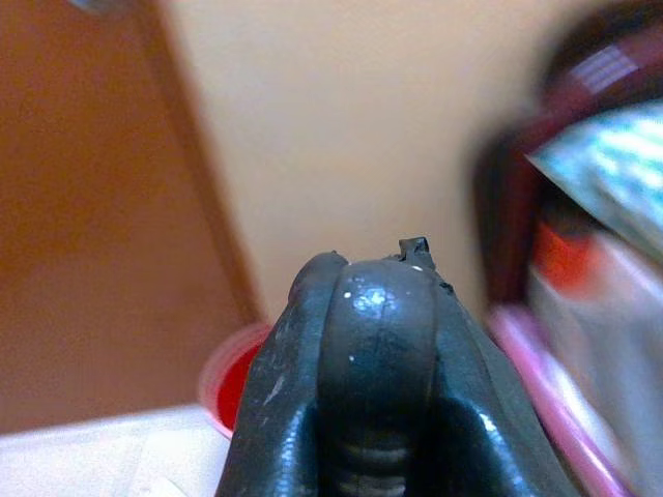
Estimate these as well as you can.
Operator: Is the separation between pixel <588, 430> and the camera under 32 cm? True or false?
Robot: false
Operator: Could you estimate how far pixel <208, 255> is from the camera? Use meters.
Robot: 0.800 m
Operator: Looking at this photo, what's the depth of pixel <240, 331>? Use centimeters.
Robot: 89.2 cm
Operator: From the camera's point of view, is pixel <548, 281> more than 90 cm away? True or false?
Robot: false
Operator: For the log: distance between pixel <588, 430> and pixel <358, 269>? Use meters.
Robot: 0.624 m
